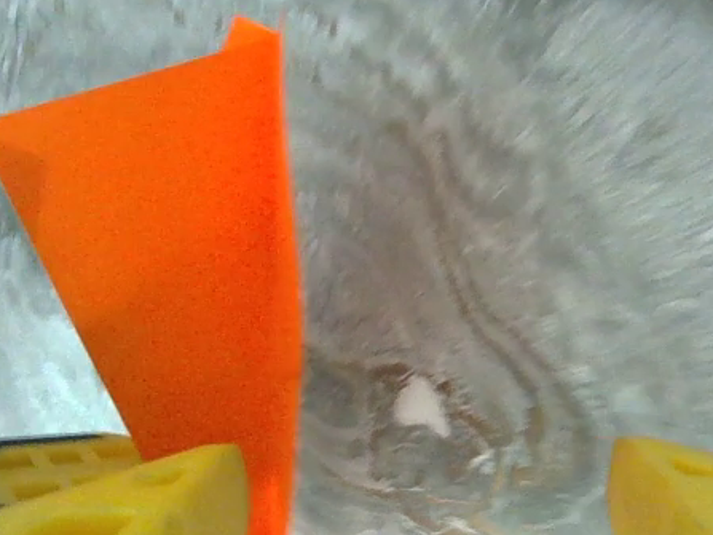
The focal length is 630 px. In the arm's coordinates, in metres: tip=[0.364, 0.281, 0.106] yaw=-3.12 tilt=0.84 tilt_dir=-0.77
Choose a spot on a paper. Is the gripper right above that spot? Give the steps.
Paper: at (165, 251)
Where the gripper would land: (631, 400)
Error right in the image ≈ -0.080 m
Error up in the image ≈ 0.040 m
Image right, in the arm's axes = (cos(yaw), sin(yaw)) = (cos(-3.12), sin(-3.12)) = (-1.000, -0.022)
Image up, in the arm's axes = (-sin(yaw), cos(yaw)) = (0.022, -1.000)
Move = error right · image right + error up · image up = -0.080 · (-1.000, -0.022) + 0.040 · (0.022, -1.000) = (0.081, -0.038) m
New position = tip + move = (0.364, 0.281) + (0.081, -0.038) = (0.445, 0.243) m
Length of the move = √(0.081² + (-0.038)²) = 0.089 m
Lined up (within 0.02 m)? 0.089 ≥ 0.02, so no
